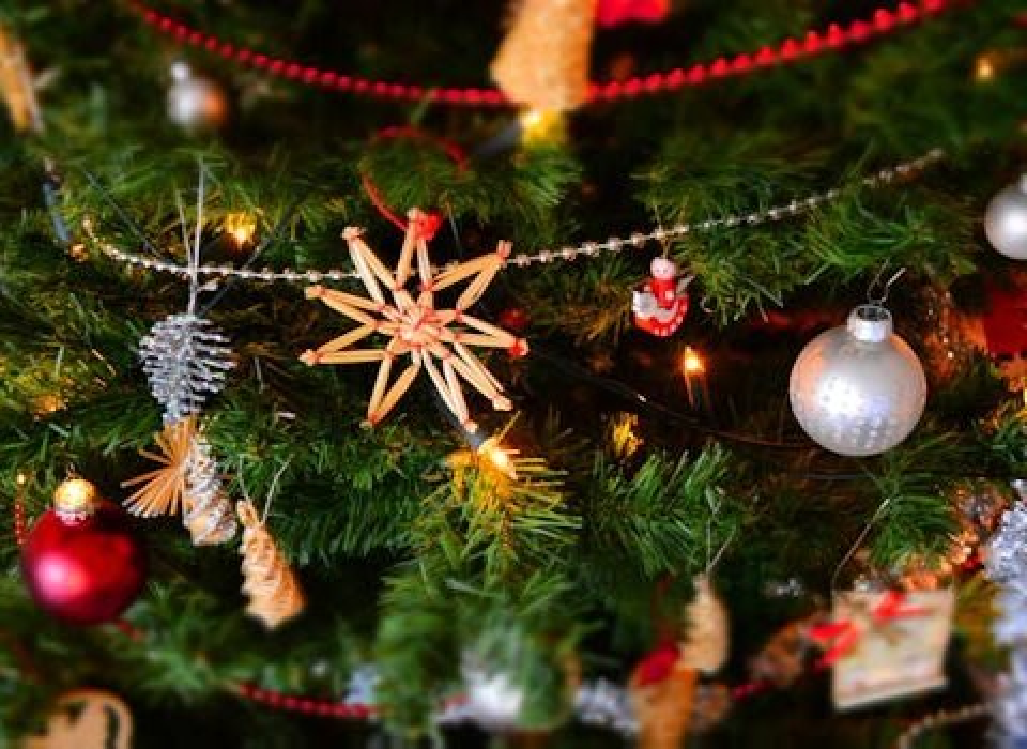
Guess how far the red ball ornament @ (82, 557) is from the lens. 74.2 centimetres
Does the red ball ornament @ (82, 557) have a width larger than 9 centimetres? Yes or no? no
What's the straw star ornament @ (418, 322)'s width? 9.9 centimetres
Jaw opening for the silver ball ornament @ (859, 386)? 5.9 centimetres
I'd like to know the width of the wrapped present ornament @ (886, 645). 5.1 centimetres
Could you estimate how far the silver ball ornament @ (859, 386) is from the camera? 72.9 centimetres
